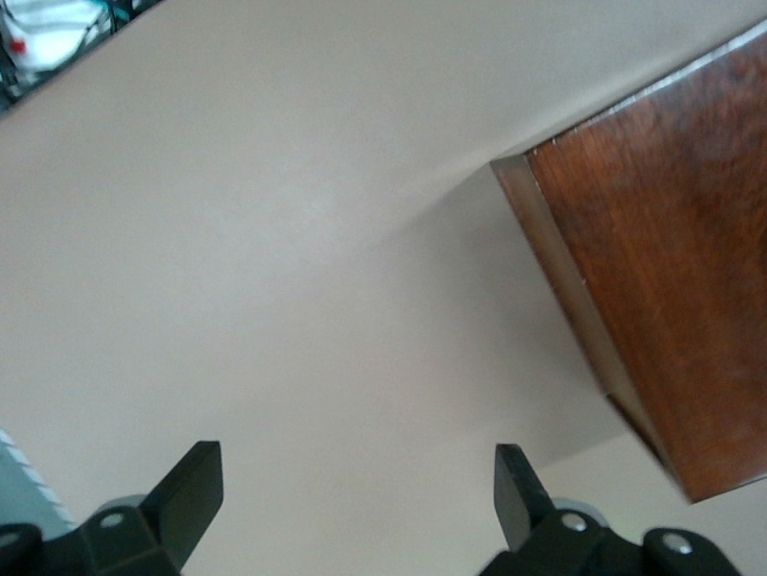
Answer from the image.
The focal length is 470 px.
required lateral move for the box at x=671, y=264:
right
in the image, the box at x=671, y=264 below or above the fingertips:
above
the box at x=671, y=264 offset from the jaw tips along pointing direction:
20.8 cm
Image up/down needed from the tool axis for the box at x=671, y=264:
up
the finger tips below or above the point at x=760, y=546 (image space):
above
